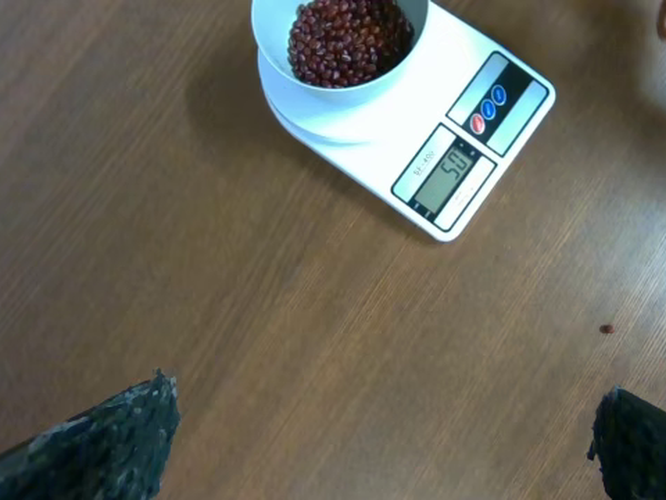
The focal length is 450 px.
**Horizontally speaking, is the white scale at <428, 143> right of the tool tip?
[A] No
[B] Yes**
[B]

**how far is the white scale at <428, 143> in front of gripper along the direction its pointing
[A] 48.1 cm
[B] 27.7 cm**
[B]

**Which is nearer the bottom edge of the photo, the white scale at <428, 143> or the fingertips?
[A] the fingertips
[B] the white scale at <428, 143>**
[A]

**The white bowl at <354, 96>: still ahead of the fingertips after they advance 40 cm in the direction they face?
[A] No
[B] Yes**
[A]

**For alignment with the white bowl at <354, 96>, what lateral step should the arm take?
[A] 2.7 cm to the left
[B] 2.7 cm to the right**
[A]

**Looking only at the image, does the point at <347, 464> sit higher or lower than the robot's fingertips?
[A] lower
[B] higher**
[A]

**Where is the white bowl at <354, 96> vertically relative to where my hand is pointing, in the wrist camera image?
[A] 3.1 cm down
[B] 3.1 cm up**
[B]

